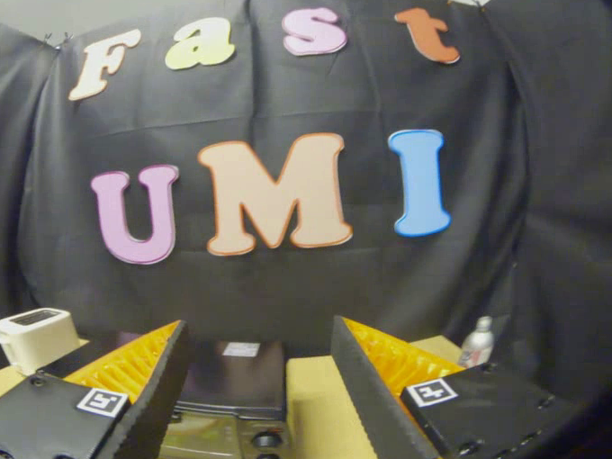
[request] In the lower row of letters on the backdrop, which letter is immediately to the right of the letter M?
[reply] The blue letter I.
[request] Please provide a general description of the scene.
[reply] A black cloth backdrop decorated with large colourful letters hangs behind a light-coloured work surface. A black appliance, a whitish object and a small bottle are arranged in front of it. The two fingers of a gripper, with black and orange parts and square markers, extend into the foreground.
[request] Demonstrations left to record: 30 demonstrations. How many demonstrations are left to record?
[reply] There are 30 demonstrations left to record.
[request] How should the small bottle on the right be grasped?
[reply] Gently, around its body.
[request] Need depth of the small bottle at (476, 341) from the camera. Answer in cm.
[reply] approximately 44.2 centimetres
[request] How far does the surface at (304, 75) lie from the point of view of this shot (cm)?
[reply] approximately 68.2 centimetres
